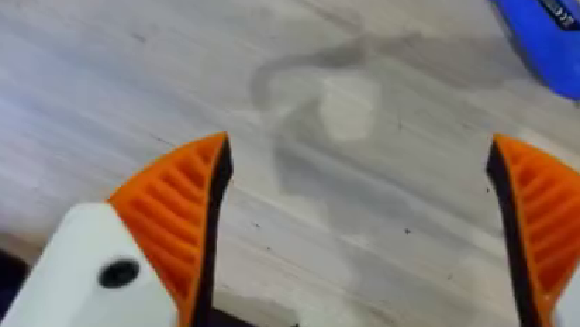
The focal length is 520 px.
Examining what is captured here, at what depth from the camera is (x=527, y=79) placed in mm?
373

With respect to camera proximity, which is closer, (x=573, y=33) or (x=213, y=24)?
(x=573, y=33)

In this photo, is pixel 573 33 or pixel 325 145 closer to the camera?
pixel 573 33

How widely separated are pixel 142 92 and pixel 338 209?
0.565ft

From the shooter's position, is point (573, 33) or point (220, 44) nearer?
point (573, 33)

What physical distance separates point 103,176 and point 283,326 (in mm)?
185

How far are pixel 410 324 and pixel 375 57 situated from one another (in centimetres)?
22.1

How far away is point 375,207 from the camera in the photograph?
0.404 metres

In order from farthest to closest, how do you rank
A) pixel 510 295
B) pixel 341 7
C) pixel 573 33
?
1. pixel 510 295
2. pixel 341 7
3. pixel 573 33

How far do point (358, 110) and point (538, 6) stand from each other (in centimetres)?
14.6

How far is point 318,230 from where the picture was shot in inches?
16.19

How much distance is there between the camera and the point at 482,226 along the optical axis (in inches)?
15.78

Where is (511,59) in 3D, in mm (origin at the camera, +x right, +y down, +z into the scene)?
(168, -79, 372)

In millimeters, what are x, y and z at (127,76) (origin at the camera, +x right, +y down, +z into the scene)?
(-119, -64, 395)

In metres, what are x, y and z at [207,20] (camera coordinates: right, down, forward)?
(-0.059, -0.105, 0.383)

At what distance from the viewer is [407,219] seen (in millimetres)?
404

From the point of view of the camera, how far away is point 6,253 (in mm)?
422

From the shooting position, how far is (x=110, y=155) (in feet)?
1.343

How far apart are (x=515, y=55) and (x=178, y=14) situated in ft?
0.831

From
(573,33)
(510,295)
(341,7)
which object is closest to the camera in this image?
(573,33)

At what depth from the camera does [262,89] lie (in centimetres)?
39.0

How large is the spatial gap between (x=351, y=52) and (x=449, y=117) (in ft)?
0.298

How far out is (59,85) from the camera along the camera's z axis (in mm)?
400
